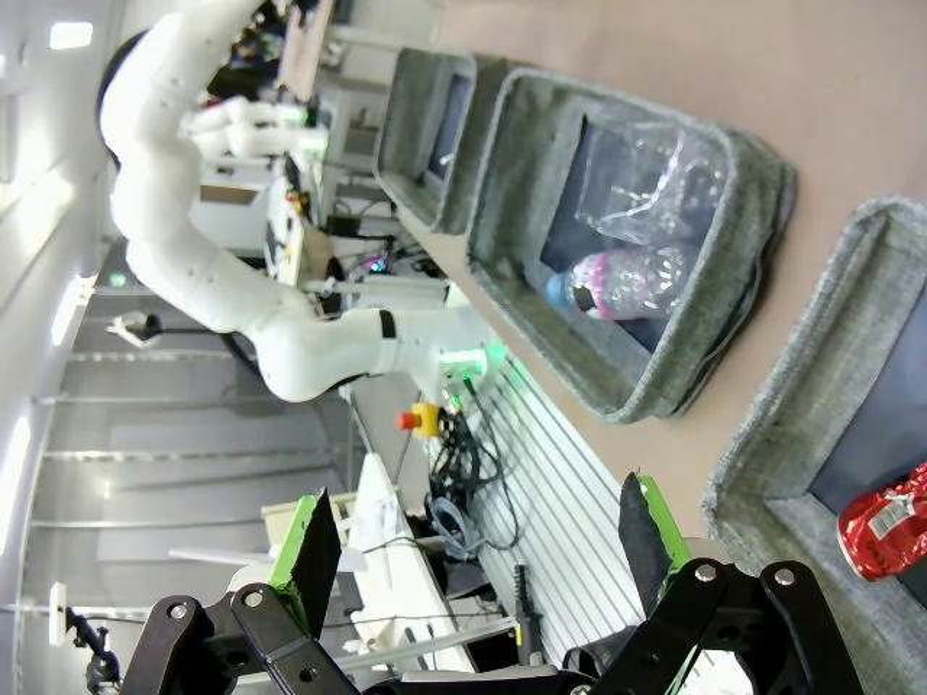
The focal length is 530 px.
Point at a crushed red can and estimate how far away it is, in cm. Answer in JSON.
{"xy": [884, 527], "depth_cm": 21.1}
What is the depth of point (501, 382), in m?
0.90
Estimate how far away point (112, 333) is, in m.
3.76
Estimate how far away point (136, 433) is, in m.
3.25
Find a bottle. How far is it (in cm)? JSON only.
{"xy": [623, 283], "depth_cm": 39.3}
